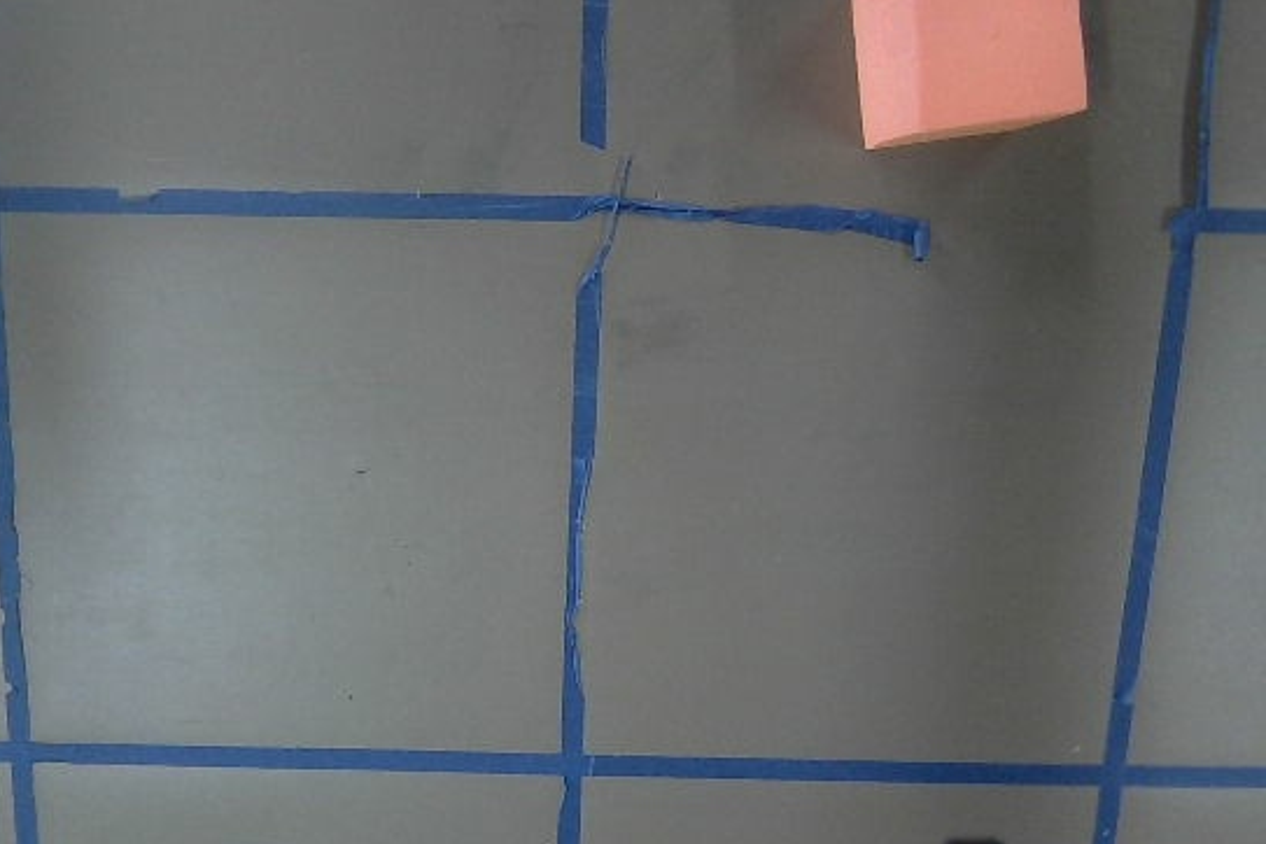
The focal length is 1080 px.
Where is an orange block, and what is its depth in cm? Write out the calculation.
Location: (964, 17)
Edge pixels: (856, 48), (1078, 18)
Size in the image = √((1078 - 856)² + (48 - 18)²) = 224 px
Actual size ≈ 7.8 cm
Distance = focal length · actual size / size in the image = 1080 · 7.8 / 224 = 37.6 cm
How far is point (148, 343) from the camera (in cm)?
44.5
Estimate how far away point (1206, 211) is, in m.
0.428
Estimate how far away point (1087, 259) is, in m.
0.433
